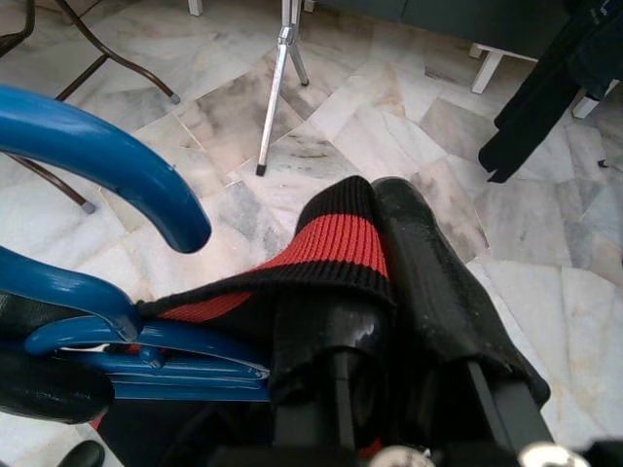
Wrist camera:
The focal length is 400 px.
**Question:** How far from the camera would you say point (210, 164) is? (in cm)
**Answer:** 110.5 centimetres from the camera.

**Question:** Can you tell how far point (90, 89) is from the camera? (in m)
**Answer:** Estimated at 1.229 metres.

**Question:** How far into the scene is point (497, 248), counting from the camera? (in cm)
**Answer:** Somewhere near 107.0 centimetres.

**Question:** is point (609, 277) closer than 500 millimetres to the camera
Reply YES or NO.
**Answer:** NO.

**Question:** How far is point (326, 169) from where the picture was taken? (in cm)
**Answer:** The camera is 114.6 centimetres from point (326, 169).

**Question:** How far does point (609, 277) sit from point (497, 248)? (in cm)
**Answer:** Best guess: 31.1 centimetres.

